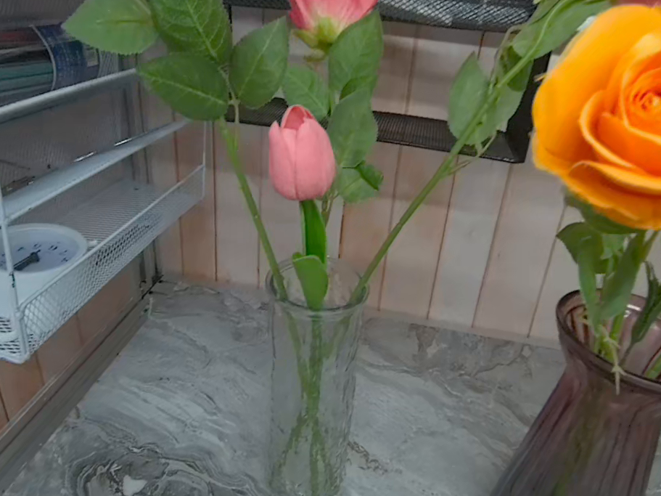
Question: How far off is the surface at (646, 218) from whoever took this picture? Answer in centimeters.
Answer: 16.4 centimeters

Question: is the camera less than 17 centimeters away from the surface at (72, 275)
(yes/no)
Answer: no

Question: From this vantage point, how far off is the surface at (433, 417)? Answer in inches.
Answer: 20.3 inches

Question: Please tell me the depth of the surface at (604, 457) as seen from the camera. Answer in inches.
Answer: 12.3 inches

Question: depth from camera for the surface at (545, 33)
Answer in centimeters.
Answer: 27.1 centimeters

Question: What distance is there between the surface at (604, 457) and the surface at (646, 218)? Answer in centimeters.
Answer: 21.2 centimeters

